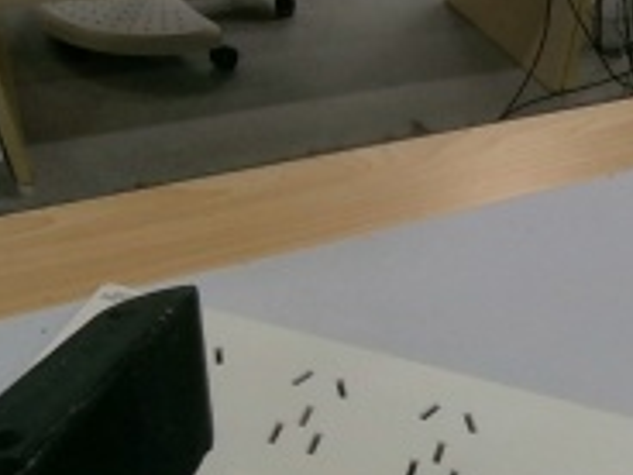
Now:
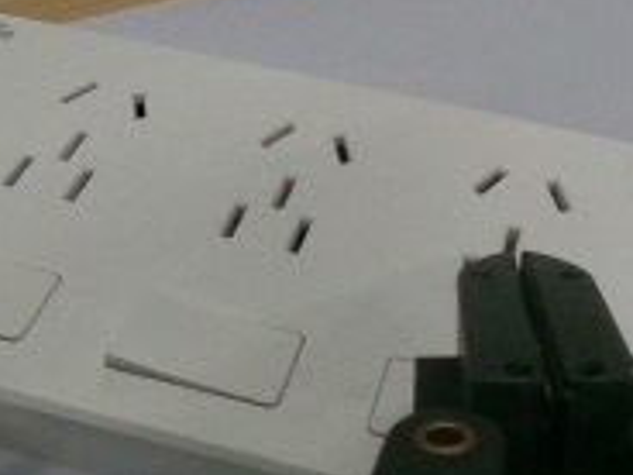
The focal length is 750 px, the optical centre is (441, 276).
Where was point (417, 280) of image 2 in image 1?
[383, 473]
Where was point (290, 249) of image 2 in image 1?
[308, 452]
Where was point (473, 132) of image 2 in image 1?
[421, 379]
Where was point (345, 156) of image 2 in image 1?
[343, 393]
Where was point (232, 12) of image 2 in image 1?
[270, 276]
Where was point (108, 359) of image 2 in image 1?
out of view
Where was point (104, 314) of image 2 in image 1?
out of view
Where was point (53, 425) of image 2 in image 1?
out of view
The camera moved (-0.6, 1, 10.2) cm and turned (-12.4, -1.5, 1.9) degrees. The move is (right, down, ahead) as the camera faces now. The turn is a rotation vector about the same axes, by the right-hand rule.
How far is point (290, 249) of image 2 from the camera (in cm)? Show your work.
Same point in image 1: (308, 452)
Lens distortion: small
With the camera's turn undone = (308, 452) rotated by (12.4, 1.5, -1.9) degrees = (335, 290)
Disparity in x = 335 - 290 = 45 px
Pixels from centre = 335 - 441 = -106 px
Depth = (focal length · move right - pixels from centre · move ahead) / disparity = (750 · (-0.6) - (-106) · 10.2) / 45 = (-450 - (-1081.2)) / 45 = 631.2 / 45 = 14.0 cm
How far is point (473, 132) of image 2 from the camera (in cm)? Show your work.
Same point in image 1: (421, 379)
Lens distortion: small
With the camera's turn undone = (421, 379) rotated by (12.4, 1.5, -1.9) degrees = (441, 216)
Disparity in y = 216 - 132 = 84 px
Pixels from centre = 216 - 276 = -60 px
Depth = (focal length · move down - pixels from centre · move ahead) / disparity = (750 · 1 - (-60) · 10.2) / 84 = (750 - (-612)) / 84 = 1362 / 84 = 16.2 cm
